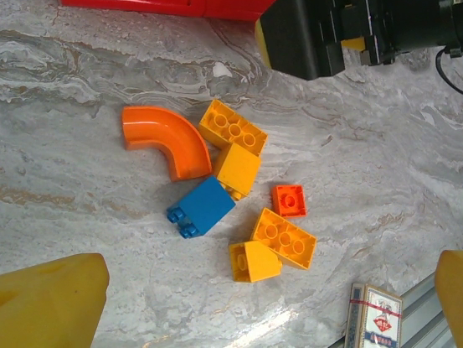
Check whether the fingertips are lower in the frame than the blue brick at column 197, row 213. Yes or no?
yes
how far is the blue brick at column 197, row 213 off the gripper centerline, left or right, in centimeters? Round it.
6 left
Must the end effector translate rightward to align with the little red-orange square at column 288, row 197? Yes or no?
yes
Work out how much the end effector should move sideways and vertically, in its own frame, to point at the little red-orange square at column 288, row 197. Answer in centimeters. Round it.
2 right, 11 down
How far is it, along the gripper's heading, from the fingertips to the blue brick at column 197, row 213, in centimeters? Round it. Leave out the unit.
14
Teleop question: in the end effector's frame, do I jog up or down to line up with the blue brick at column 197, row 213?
down
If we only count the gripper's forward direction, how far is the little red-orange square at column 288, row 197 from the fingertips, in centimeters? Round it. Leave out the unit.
21
